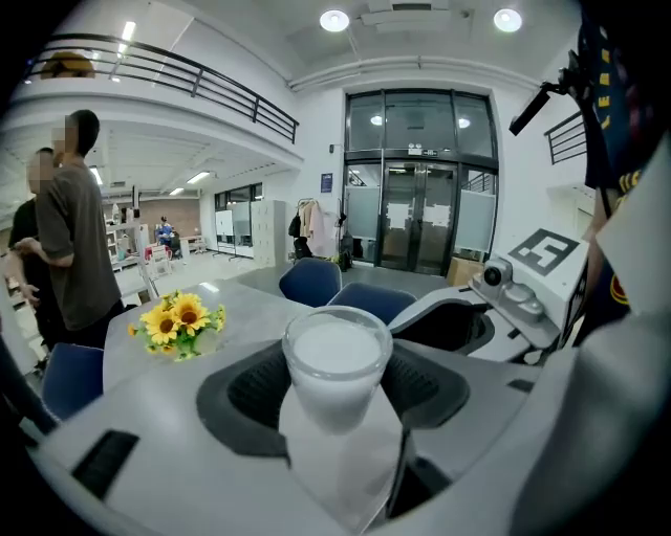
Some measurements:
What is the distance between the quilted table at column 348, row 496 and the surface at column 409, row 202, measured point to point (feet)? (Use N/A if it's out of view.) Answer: N/A
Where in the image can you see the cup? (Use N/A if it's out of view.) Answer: column 336, row 362
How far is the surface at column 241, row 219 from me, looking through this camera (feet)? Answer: roughly 16.7 feet
